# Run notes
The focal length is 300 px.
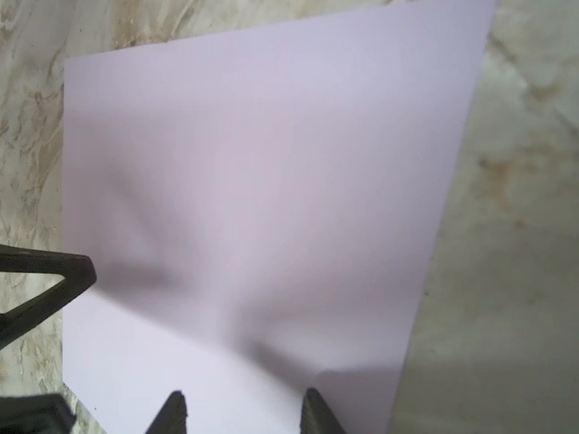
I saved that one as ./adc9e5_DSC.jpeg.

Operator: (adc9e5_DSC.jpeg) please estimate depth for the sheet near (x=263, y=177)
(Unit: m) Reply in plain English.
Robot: Approximately 0.100 m.
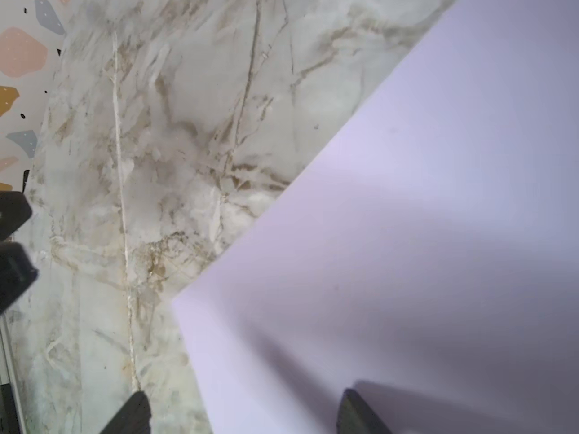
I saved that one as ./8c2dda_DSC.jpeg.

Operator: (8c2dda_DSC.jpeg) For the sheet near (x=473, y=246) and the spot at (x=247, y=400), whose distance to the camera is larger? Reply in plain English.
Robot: The farther one is the spot at (x=247, y=400).
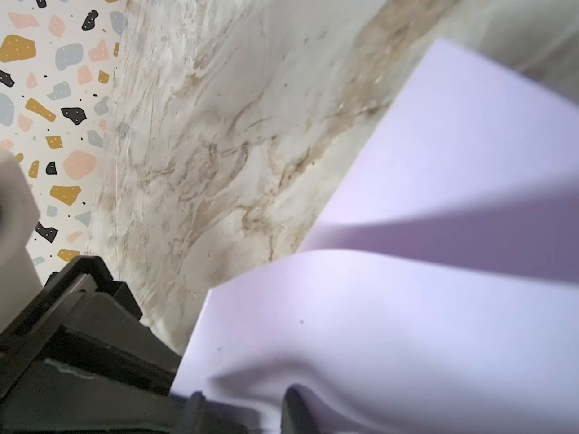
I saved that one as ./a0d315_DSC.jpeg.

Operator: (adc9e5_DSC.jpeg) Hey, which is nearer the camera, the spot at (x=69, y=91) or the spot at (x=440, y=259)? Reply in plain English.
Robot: The spot at (x=440, y=259), it seems.
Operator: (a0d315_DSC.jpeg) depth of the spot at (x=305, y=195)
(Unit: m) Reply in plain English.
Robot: About 0.113 m.
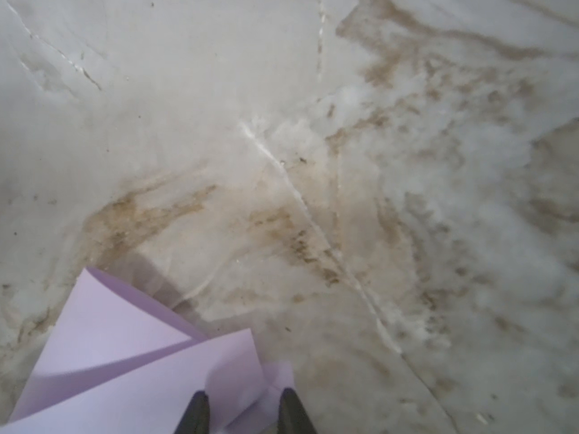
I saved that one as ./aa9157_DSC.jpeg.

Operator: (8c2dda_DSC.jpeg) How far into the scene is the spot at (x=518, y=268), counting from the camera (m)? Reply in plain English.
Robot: That's 0.088 m.
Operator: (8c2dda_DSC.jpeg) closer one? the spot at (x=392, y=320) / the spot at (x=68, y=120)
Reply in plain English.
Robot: The spot at (x=392, y=320) is nearer the lens.
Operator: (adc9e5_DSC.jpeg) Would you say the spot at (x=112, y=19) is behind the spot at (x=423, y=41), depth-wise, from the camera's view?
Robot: yep
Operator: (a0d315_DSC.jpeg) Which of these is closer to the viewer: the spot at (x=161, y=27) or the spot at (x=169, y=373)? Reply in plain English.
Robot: The spot at (x=169, y=373) is closer to the camera.
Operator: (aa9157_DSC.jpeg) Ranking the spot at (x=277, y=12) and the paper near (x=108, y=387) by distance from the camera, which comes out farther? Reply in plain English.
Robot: The spot at (x=277, y=12) is the more distant one.
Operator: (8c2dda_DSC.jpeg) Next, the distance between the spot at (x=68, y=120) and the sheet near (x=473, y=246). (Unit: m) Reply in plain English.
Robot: Looks like 0.370 m.
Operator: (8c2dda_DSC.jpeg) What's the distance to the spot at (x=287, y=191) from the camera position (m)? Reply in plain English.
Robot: Looks like 0.132 m.
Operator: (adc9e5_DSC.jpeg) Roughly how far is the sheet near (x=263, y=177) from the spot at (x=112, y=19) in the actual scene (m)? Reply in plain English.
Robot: 0.111 m
